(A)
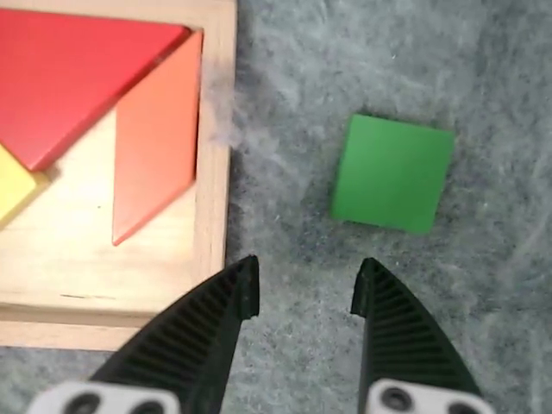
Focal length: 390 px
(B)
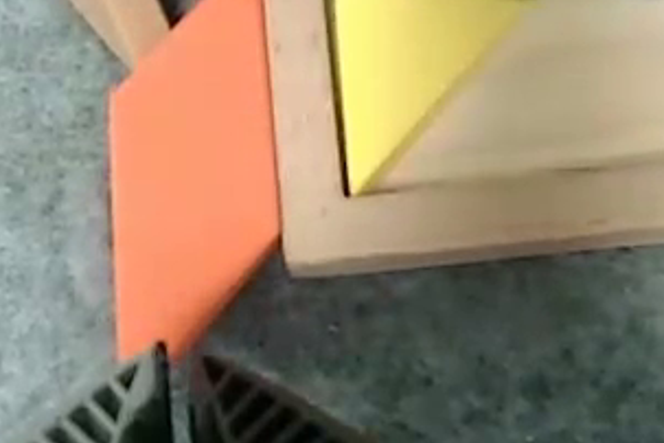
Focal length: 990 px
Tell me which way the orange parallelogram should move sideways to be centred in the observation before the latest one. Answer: right
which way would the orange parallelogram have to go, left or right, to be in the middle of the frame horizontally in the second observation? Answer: right
